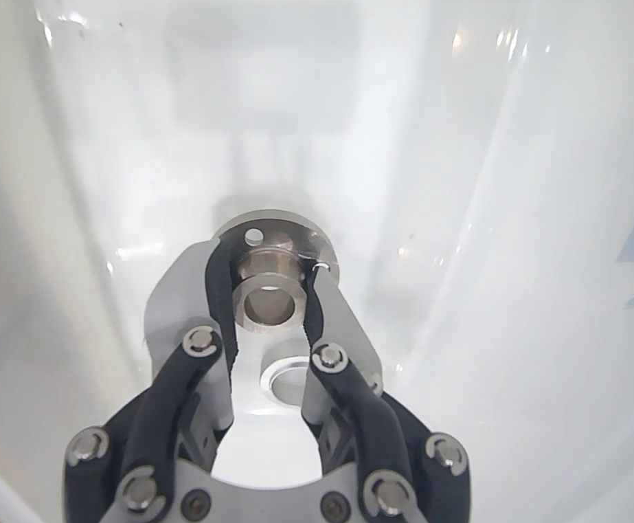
What depth would a depth sensor at the camera report for pixel (267,347)? Use a full sentence.
Answer: The camera's distance to pixel (267,347) comes out to 0.186 m.
Relative to pixel (478,90), how far back does pixel (496,407) sit? Use a full sentence.
Answer: How much farther pixel (496,407) is than pixel (478,90) from the camera: 0.102 m.
Need the farther of pixel (209,444) and pixel (285,124) from the camera. Use a full sentence.
Answer: For pixel (209,444) versus pixel (285,124), the deeper object is pixel (285,124).
Pixel (482,3) — depth? Use a full sentence.
Answer: From the viewpoint of this photo, pixel (482,3) is 0.116 m away.
What's the camera depth reading for pixel (71,135)? Use a full sentence.
Answer: The camera is separated from pixel (71,135) by 0.121 m.
